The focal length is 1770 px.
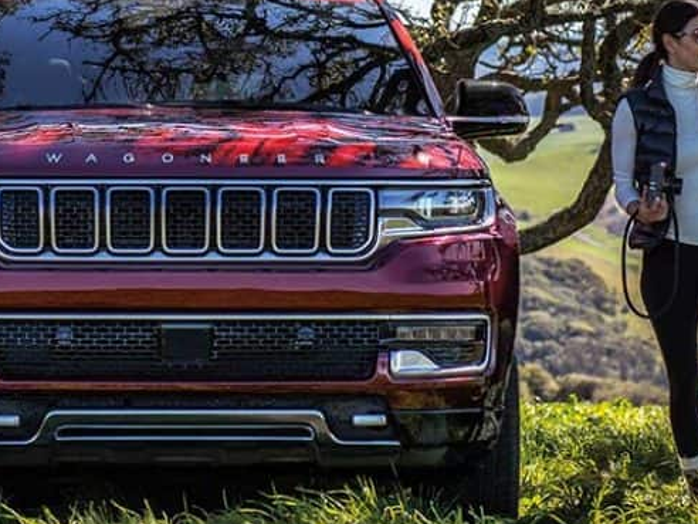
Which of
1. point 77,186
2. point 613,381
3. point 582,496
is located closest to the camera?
point 77,186

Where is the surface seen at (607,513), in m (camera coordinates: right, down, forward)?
(0.87, 0.85, 6.14)

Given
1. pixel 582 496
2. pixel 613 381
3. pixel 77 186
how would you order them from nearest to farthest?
pixel 77 186 → pixel 582 496 → pixel 613 381

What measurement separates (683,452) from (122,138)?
2.26 metres

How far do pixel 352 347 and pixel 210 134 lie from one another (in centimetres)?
83

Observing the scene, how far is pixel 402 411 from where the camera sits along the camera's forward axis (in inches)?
215

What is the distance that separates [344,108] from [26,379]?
1729 millimetres

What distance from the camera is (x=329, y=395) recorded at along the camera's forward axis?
542 centimetres

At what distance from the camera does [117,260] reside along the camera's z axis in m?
5.35

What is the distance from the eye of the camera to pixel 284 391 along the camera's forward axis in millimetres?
5397

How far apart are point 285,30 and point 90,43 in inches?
30.0

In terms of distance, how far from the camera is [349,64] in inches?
263

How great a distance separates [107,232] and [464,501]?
149cm

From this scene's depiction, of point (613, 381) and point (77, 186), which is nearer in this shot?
point (77, 186)

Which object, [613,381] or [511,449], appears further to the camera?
[613,381]

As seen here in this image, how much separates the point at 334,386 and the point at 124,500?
1.52 meters

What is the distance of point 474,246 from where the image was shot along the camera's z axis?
18.1 feet

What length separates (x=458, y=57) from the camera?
47.4 feet

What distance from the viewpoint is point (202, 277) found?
536 centimetres

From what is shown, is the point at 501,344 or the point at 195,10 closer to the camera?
the point at 501,344

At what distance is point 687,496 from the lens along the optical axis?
633 cm

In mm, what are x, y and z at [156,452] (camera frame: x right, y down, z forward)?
(-586, 580, 5390)

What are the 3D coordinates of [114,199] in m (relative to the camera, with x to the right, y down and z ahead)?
(-0.72, -0.19, 5.38)
